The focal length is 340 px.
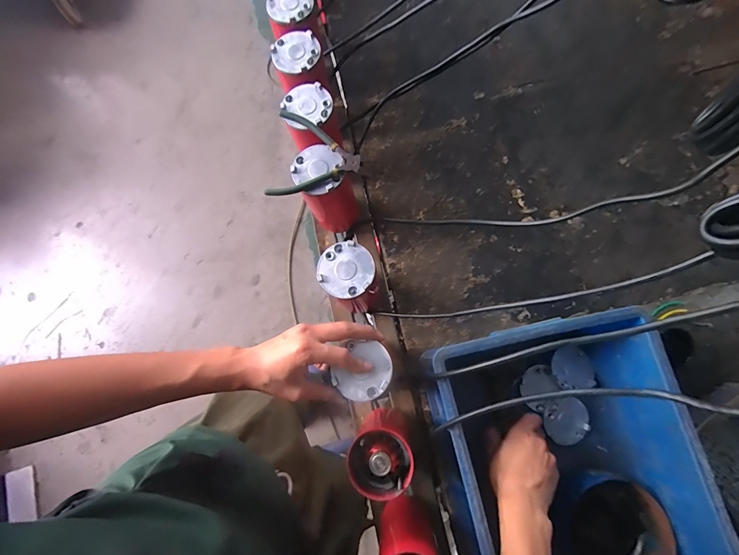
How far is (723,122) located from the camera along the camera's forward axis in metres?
0.311

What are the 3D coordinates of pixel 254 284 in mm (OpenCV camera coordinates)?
(-494, 29, 1471)

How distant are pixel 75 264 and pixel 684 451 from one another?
6.593ft

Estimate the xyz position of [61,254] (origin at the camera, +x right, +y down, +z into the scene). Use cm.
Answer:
(-135.6, -10.0, 149.6)

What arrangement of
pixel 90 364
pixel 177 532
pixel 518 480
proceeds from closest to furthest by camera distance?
pixel 177 532 < pixel 90 364 < pixel 518 480

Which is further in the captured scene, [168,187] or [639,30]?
[168,187]

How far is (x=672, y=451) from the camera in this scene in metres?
0.452

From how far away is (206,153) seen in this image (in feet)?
5.294

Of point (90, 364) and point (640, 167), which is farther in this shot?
point (640, 167)

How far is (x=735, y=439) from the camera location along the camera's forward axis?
0.565m

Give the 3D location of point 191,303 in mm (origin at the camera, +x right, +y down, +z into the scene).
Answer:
(-790, 116, 1516)

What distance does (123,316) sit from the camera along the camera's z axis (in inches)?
57.19

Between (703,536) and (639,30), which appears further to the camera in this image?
(639,30)

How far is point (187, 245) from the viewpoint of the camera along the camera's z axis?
59.10 inches

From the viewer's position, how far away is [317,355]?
0.383 meters

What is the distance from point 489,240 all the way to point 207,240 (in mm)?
1281

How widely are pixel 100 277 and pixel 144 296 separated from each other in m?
0.217

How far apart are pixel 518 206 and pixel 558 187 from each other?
0.086 meters

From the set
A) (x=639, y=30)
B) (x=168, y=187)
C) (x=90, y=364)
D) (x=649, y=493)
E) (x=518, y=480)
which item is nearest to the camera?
(x=90, y=364)

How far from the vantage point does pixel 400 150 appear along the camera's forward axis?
2.250 ft

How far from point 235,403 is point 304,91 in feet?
1.661

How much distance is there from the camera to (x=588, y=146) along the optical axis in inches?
26.97

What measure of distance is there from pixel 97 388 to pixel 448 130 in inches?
27.20
